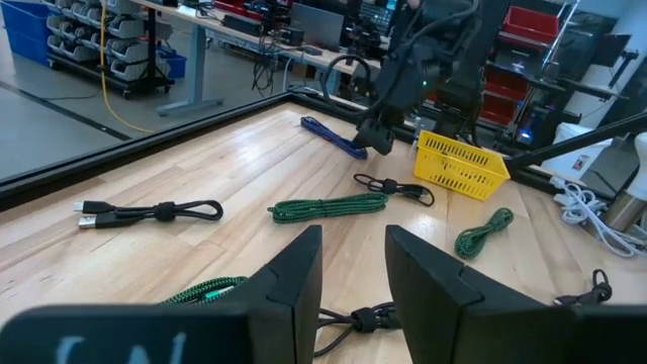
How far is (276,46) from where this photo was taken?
205.1 cm

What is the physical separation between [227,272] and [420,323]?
241 millimetres

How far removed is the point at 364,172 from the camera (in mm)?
536

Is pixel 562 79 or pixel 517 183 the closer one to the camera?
pixel 517 183

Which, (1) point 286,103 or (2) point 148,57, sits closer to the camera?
(1) point 286,103

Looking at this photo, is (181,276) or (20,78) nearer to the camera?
(181,276)

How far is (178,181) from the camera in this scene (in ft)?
1.270

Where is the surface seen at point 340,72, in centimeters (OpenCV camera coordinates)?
(8.8, -70.7, 205.3)

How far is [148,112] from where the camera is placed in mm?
2643

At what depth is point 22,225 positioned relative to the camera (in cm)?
27.6

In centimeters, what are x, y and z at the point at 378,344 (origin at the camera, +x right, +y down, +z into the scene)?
(4.2, 12.7, 26.0)

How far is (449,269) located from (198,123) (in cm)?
50.6

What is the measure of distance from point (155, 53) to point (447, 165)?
10.264ft

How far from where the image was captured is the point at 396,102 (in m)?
0.429

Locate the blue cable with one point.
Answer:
[332, 137]

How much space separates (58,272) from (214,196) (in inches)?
6.40

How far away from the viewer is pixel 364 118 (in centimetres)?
49.9

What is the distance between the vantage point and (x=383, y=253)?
14.30 inches
